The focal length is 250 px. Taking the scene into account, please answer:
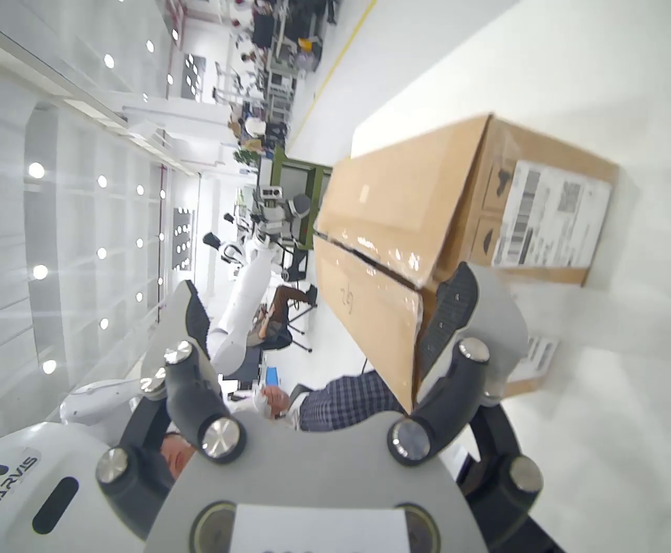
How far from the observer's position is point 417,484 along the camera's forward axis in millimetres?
50

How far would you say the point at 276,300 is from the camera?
9.602 feet

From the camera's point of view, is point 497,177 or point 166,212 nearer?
point 497,177

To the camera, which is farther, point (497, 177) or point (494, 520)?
point (497, 177)

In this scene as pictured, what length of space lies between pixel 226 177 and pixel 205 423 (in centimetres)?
674.7

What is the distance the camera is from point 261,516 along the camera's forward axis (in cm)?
4.4

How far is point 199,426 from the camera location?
6.0 centimetres

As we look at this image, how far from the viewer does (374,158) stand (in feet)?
0.969

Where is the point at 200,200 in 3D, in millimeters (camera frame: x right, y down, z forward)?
(-3115, -1577, 6033)

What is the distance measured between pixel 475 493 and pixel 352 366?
2.093 m

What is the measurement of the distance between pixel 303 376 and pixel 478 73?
3384 millimetres

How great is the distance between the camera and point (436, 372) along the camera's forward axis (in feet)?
0.248

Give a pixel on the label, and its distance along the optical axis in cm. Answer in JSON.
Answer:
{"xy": [556, 221], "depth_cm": 18.2}

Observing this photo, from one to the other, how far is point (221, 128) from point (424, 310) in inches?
243.65

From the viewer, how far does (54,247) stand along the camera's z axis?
11.781ft

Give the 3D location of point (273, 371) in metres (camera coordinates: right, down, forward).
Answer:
(-0.987, 1.922, 4.503)

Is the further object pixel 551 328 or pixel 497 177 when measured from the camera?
pixel 551 328

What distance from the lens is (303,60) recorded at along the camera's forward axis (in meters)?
3.910
